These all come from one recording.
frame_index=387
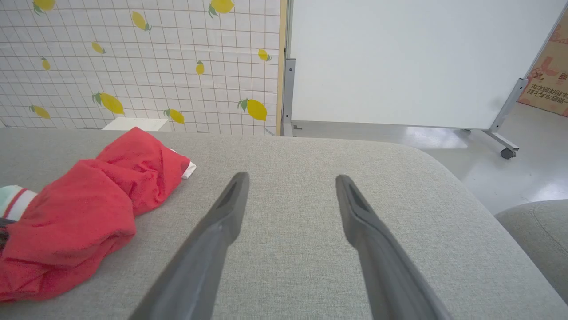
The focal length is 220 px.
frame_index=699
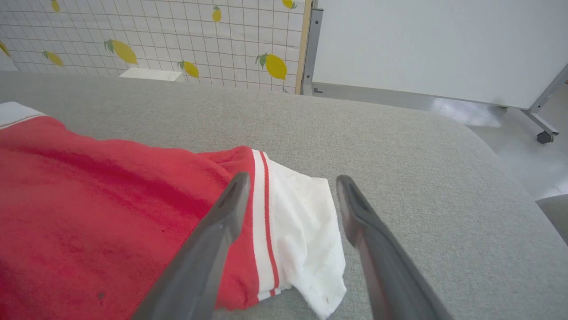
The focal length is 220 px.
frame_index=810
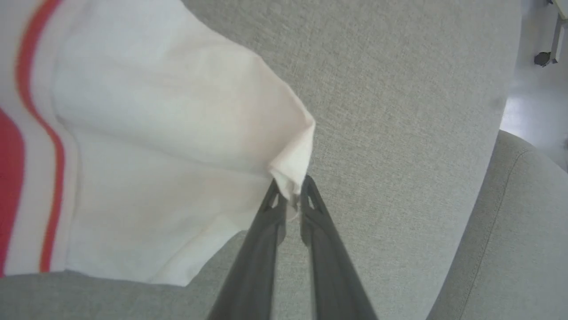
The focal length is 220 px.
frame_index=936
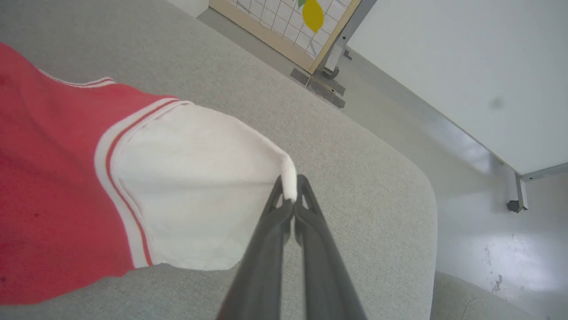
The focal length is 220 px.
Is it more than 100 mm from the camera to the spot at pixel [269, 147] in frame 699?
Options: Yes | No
Yes

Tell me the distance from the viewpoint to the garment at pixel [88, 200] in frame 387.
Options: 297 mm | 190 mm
190 mm

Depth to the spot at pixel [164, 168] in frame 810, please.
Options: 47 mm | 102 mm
102 mm

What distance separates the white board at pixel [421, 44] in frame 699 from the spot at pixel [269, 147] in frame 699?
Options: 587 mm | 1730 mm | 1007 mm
1007 mm

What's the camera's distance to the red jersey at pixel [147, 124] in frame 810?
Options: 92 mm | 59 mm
92 mm

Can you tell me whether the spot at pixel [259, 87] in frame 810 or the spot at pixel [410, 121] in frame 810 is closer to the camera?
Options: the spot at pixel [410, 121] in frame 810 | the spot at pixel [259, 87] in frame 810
the spot at pixel [259, 87] in frame 810

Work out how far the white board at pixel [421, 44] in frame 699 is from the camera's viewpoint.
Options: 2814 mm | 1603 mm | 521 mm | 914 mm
914 mm

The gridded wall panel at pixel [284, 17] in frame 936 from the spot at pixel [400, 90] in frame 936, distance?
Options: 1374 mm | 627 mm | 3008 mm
627 mm

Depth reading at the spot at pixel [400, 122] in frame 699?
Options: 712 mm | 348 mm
348 mm

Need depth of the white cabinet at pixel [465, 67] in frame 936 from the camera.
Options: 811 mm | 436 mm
811 mm

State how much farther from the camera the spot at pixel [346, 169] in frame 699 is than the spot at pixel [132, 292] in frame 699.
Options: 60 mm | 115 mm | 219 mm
115 mm

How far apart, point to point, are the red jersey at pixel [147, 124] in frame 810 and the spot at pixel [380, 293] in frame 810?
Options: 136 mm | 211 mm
211 mm

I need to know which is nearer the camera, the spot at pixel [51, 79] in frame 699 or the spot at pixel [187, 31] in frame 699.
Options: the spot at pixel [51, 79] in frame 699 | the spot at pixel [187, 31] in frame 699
the spot at pixel [51, 79] in frame 699

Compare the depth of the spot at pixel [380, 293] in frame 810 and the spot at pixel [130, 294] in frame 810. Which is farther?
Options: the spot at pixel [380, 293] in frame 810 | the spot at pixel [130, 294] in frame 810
the spot at pixel [380, 293] in frame 810

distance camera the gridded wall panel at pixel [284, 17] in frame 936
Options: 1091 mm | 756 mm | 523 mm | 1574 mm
756 mm

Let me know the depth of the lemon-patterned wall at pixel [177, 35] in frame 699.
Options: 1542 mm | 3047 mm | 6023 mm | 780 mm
780 mm

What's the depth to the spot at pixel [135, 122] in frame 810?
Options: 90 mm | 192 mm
90 mm

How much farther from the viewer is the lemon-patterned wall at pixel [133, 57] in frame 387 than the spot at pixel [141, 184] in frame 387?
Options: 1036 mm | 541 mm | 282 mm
541 mm

